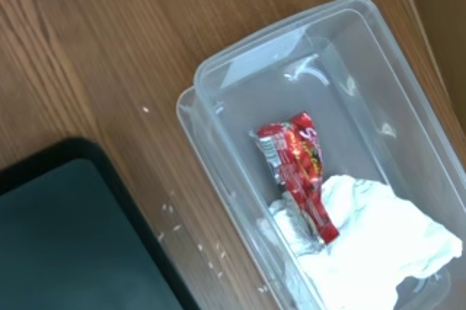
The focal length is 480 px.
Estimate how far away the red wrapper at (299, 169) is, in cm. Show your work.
True size: about 13.1 cm
Endpoints: (281, 122), (327, 244)
Size in pixels = sqrt((327 - 281)^2 + (244 - 122)^2) = 130 px
Depth = focal length * true size / size in pixels = 480 * 13.1 / 130 = 48.4 cm
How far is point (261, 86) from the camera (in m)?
0.48
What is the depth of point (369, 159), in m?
0.52
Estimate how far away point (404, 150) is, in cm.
49.2
